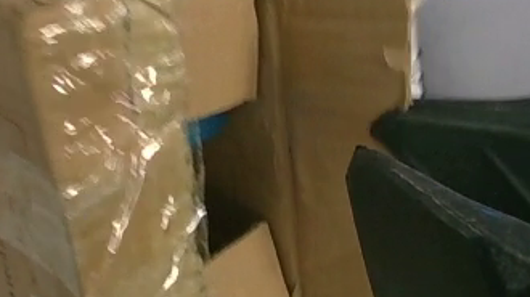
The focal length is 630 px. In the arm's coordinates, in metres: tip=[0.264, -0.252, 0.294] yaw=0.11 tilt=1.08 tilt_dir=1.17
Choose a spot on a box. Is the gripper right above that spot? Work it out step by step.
Box: pixel (77, 69)
Going straight down, the gripper lands at: (64, 146)
Gap right in the picture ~ 0.002 m
Gap up in the picture ~ 0.022 m
Picture right, in the arm's axes = (cos(yaw), sin(yaw)) = (cos(0.11), sin(0.11)) = (0.994, 0.110)
Picture up, in the arm's axes = (-sin(yaw), cos(yaw)) = (-0.110, 0.994)
Move = gap right * picture right + gap up * picture up = 0.002 * (0.994, 0.110) + 0.022 * (-0.110, 0.994) = (0.000, 0.022) m
Goal = tip + move = (0.264, -0.252) + (0.000, 0.022) = (0.264, -0.230) m
Distance to move = sqrt(0.000**2 + 0.022**2) = 0.022 m
Lined up (within 0.02 m)? 0.022 >= 0.02, so no
